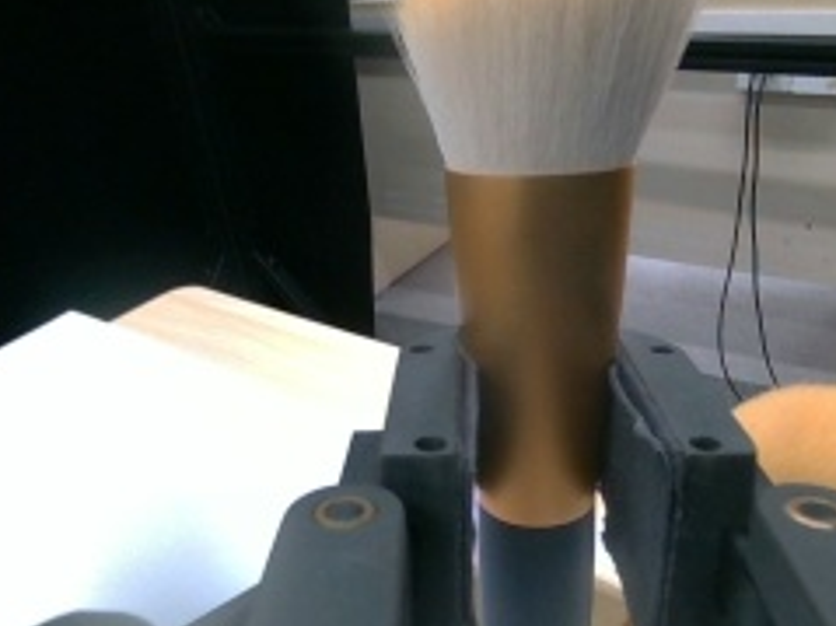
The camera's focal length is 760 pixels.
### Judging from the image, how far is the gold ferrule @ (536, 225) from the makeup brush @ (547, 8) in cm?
The real-world distance between the gold ferrule @ (536, 225) and the makeup brush @ (547, 8) is approximately 2.0 cm.

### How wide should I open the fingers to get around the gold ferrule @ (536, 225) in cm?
To grasp the gold ferrule @ (536, 225), the gripper must open about 1.6 cm.

